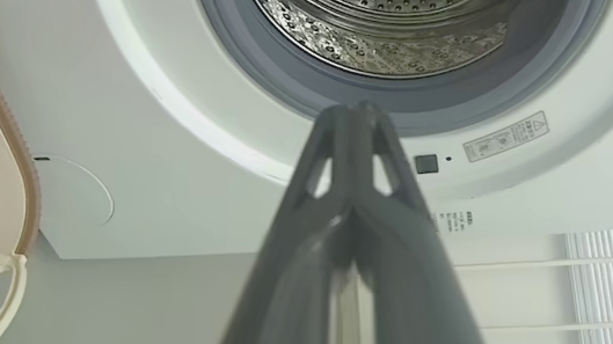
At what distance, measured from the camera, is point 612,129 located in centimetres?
48.3

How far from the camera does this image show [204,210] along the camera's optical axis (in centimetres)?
64.2

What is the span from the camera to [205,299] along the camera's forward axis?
1164 mm

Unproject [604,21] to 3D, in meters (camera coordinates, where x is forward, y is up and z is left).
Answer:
(0.432, 0.122, -0.245)

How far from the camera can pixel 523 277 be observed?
1.861 metres

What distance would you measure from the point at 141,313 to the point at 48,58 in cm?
53.7

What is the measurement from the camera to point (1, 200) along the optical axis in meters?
0.537

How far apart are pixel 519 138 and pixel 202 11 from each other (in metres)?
0.318

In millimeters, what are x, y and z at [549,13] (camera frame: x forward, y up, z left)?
(449, 133, -205)

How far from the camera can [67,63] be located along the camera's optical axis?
0.536 meters

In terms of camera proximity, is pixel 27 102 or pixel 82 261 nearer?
pixel 27 102

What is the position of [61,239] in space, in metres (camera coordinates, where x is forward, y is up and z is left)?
(0.727, -0.076, 0.287)

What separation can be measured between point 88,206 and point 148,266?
1.068 ft

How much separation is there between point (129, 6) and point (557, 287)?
170.2 centimetres

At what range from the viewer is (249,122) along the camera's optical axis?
0.571 meters

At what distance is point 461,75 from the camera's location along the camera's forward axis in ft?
1.740

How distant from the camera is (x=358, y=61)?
1.833ft

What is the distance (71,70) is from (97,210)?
0.189m

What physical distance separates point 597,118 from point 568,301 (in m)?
1.487
